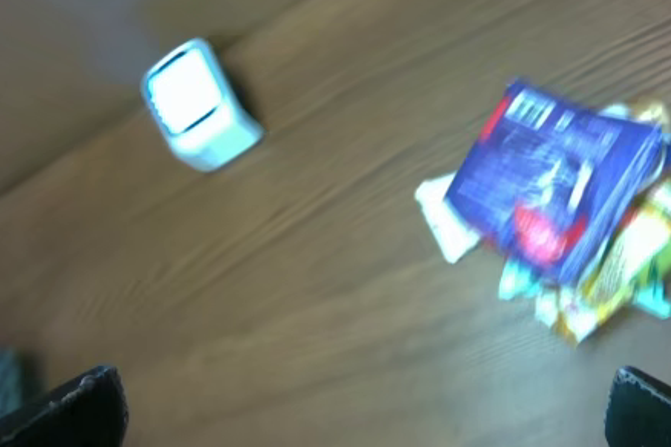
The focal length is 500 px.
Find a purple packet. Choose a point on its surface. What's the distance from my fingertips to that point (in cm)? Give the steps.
Where the fingertips would meet: pixel (362, 392), depth ≈ 9.5 cm
Purple packet: pixel (559, 164), depth ≈ 34.8 cm
Forward = object depth - fingertip depth = 34.8 - 9.5 = 25.3 cm
Right of the fingertips ≈ 13.8 cm
Down from the fingertips ≈ -6.7 cm
Straight-line distance = √(forward² + right² + down²) = √(25.3² + 13.8² + (-6.7)²) = 29.6 cm
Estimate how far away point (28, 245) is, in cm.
78.6
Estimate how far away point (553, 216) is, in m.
0.343
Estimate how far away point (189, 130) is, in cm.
58.1
